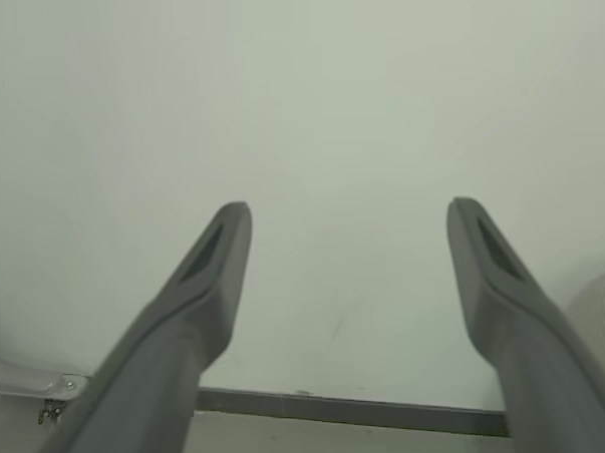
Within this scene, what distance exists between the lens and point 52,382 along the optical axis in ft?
2.555

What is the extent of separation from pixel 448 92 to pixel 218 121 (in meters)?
0.245

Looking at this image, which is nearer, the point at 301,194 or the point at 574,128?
the point at 574,128

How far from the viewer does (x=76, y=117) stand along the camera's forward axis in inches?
23.05

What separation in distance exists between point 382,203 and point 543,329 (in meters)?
0.470

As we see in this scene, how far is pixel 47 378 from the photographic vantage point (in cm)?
78.7

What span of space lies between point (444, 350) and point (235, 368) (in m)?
0.298

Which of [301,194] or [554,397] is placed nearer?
[554,397]

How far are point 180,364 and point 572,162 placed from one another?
478mm

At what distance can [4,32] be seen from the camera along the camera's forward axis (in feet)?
1.813

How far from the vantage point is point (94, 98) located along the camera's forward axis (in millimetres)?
566

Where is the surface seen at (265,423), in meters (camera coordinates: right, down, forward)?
(-0.051, 0.289, 0.752)

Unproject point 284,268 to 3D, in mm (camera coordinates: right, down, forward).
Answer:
(-19, 50, 618)

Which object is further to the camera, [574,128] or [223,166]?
[223,166]

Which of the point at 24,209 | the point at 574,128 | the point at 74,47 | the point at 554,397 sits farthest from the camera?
the point at 24,209

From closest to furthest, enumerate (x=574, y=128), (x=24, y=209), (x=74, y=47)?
(x=574, y=128), (x=74, y=47), (x=24, y=209)

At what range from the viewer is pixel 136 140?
22.84 inches

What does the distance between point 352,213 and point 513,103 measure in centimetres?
20.2

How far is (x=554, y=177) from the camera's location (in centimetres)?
47.1

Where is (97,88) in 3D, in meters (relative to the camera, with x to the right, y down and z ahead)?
(-0.229, -0.157, 0.559)

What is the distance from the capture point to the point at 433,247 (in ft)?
1.794

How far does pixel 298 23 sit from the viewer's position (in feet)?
1.518

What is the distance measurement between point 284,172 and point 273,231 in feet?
0.263
